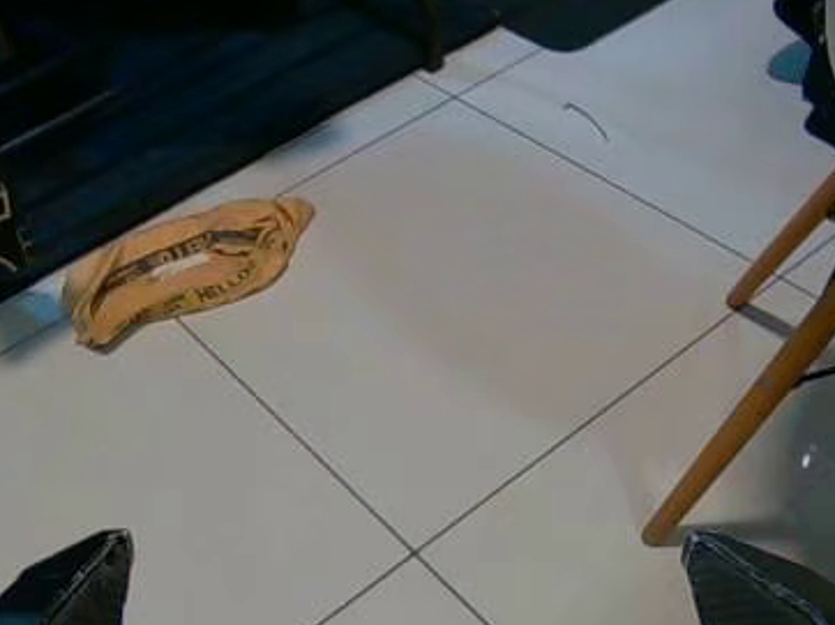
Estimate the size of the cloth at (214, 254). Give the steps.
Real size ≈ 34.7 cm
Edge pixels: (68, 310), (312, 218)
Size in pixels = sqrt((312 - 68)^2 + (310 - 218)^2) = 261 px
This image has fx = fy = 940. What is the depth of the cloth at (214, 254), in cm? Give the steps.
Distance from the camera = focal length * real size / size in pixels = 940 * 34.7 / 261 = 125.0 cm
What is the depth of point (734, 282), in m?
1.133
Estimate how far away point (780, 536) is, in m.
0.927
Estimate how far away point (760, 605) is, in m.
0.096
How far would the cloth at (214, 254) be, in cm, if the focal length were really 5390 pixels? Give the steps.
Distance from the camera = focal length * real size / size in pixels = 5390 * 34.7 / 261 = 716.6 cm
